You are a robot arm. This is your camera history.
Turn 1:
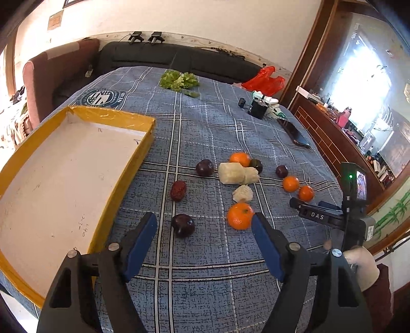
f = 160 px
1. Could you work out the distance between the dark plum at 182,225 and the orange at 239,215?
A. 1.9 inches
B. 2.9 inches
B. 2.9 inches
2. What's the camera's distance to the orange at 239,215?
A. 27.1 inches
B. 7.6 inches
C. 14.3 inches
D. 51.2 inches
B. 7.6 inches
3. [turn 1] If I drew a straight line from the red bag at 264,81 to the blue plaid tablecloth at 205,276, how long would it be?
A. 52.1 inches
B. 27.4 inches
A. 52.1 inches
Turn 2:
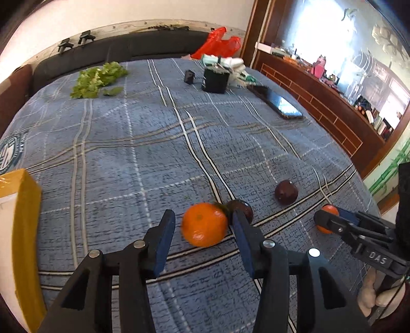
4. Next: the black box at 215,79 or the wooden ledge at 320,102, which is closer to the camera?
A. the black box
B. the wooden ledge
A. the black box
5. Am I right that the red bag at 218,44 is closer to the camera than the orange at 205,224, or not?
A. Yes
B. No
B. No
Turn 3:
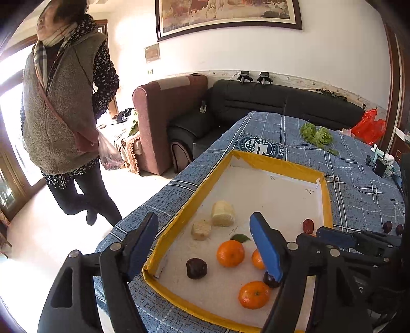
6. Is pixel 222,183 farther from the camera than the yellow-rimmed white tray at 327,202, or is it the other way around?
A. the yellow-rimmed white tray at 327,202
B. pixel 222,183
B. pixel 222,183
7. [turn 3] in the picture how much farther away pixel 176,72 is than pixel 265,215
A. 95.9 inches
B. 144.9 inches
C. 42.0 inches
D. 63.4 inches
D. 63.4 inches
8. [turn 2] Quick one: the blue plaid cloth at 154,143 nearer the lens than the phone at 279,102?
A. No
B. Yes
B. Yes
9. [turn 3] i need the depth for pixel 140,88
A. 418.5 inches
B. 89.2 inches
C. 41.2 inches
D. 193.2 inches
C. 41.2 inches
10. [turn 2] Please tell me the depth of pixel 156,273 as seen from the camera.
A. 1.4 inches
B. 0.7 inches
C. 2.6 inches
C. 2.6 inches
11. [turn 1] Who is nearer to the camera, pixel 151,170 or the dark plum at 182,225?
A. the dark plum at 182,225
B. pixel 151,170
A. the dark plum at 182,225
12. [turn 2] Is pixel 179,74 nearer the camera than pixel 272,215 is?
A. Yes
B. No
B. No
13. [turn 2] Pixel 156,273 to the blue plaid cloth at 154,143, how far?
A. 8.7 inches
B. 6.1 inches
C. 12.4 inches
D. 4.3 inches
B. 6.1 inches
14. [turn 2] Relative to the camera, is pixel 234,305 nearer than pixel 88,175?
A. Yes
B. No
A. Yes
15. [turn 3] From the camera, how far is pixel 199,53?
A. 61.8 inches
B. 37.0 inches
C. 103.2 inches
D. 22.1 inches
A. 61.8 inches
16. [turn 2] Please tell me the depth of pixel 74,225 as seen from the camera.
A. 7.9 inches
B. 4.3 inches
B. 4.3 inches
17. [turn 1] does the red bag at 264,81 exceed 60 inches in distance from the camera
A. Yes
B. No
B. No
